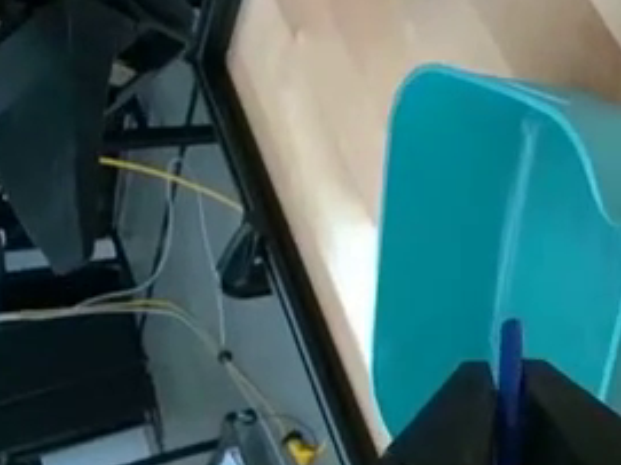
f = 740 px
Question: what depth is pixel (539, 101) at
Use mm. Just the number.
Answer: 198

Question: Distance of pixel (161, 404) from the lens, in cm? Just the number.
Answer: 493.9

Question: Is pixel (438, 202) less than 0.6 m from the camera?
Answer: yes

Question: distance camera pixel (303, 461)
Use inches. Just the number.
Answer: 117.5

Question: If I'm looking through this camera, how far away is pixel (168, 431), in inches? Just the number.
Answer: 192.2

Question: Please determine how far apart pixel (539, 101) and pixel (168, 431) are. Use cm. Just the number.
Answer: 495.6

